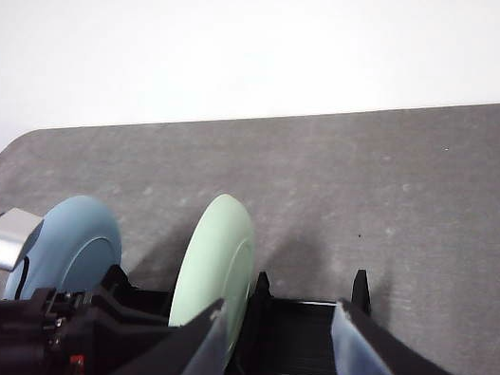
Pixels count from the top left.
Counting only the direction the gripper points, the green plate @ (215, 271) is ahead of the jaw tips by 7.8 inches.
Taken left-right from the claw, the green plate is located 2.1 inches left.
